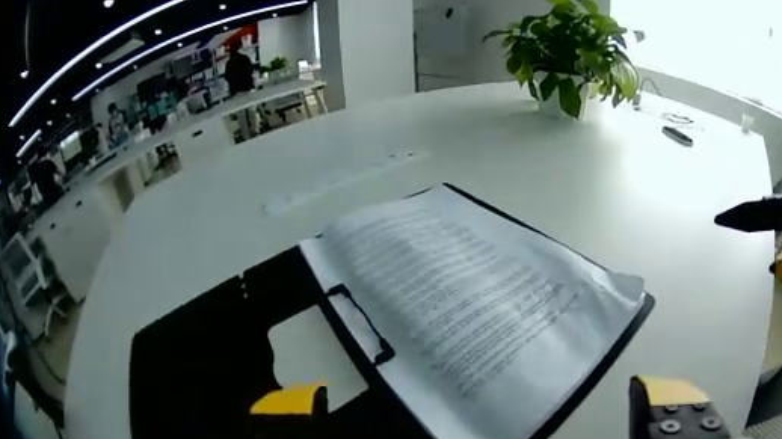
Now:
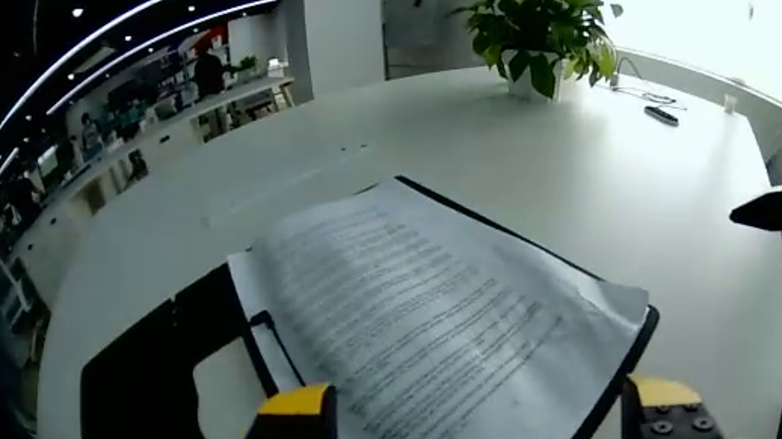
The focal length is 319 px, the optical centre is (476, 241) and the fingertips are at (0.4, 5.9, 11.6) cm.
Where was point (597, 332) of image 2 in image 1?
[605, 307]
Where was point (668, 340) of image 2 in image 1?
[663, 320]
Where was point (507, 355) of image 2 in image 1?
[538, 318]
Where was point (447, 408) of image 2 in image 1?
[496, 350]
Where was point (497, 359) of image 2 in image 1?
[531, 320]
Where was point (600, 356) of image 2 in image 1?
[606, 324]
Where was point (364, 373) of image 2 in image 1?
[433, 327]
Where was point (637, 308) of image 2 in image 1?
[636, 291]
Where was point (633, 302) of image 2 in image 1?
[632, 286]
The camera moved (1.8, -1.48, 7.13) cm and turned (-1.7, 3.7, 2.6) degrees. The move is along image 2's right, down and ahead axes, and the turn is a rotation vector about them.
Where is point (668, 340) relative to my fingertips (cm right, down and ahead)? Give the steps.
Match in image 1: (663, 320)
Lens distortion: too large to triangulate
Depth ~ 19.0 cm
Right of the camera ~ 13.7 cm
Down from the camera ~ 7.1 cm
From the fingertips = (right, down, depth) - fingertips = (13.7, 7.1, 19.0) - (0.4, 5.9, 11.6) = (13.3, 1.2, 7.4) cm
Between the fingers? no
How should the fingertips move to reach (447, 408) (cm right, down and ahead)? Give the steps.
Match in image 1: (496, 350)
Lens distortion: too large to triangulate
Depth ~ 14.9 cm
Right of the camera ~ -1.5 cm
Down from the camera ~ 8.7 cm
From the fingertips = (right, down, depth) - fingertips = (-1.5, 8.7, 14.9) - (0.4, 5.9, 11.6) = (-1.9, 2.8, 3.3) cm
Between the fingers? no
